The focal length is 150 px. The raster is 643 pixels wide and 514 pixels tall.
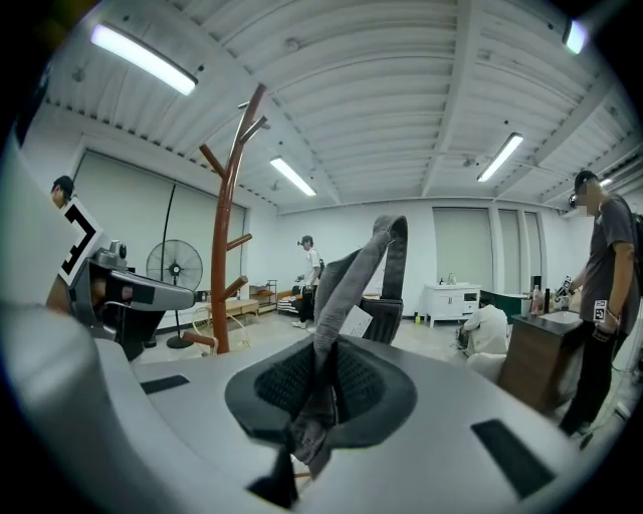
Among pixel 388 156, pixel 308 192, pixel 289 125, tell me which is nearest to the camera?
pixel 289 125

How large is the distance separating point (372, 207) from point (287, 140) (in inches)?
111.59

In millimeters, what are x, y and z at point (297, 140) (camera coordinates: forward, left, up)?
(2061, 404, 1909)

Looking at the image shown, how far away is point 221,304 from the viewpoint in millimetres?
313

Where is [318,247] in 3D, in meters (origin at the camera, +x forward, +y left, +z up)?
(4.643, 0.126, 0.354)

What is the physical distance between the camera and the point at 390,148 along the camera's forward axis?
2.260 meters

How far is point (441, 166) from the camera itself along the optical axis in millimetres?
2445

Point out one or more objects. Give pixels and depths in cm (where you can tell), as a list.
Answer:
- grey fabric (357,266)
- coat stand (221,231): 31.7 cm

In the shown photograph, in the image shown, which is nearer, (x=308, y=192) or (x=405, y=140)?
(x=405, y=140)

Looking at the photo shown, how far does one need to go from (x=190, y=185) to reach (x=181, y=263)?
186.2 centimetres

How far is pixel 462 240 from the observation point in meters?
3.178

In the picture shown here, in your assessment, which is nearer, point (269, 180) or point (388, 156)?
point (388, 156)

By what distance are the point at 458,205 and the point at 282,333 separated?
5.460 m

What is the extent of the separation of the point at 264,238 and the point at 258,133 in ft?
10.506

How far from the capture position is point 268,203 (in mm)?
4737

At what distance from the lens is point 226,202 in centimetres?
32.1

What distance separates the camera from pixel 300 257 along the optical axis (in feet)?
15.924

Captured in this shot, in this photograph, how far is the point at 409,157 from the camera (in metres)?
2.414
